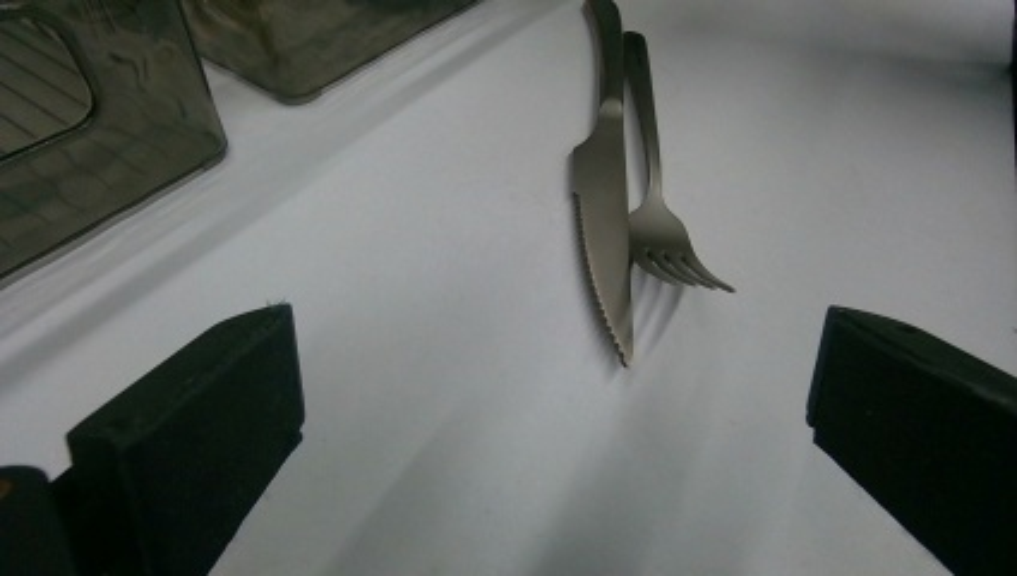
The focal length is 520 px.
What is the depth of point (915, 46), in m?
0.307
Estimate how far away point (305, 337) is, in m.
0.148
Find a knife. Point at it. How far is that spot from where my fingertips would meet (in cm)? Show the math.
Where the fingertips would meet: pixel (552, 322), depth ≈ 11.4 cm
Knife: pixel (598, 154), depth ≈ 20.6 cm
Forward = object depth - fingertip depth = 20.6 - 11.4 = 9.2 cm
Right of the fingertips ≈ 2.6 cm
Down from the fingertips ≈ -6.0 cm
Total distance = sqrt(forward^2 + right^2 + down^2) = sqrt(9.2^2 + 2.6^2 + (-6.0)^2) = 11.3 cm
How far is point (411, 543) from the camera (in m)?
0.121
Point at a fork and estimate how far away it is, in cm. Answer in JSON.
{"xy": [658, 234], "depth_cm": 18.4}
